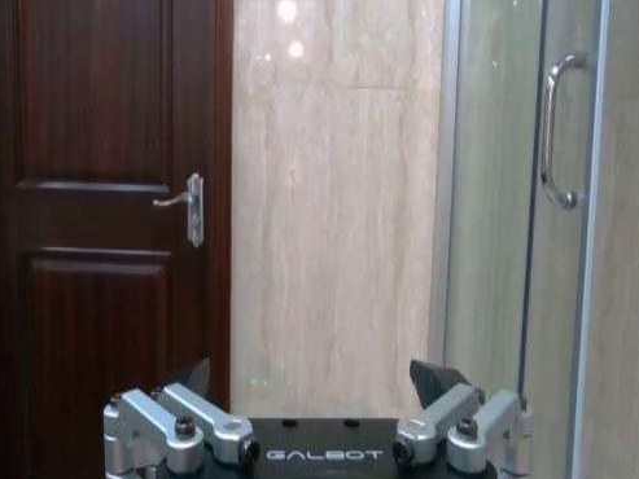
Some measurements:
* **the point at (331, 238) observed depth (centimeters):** 101
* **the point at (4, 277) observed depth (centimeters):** 111
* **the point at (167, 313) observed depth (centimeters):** 112
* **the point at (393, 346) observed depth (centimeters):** 103
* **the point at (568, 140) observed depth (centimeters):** 58
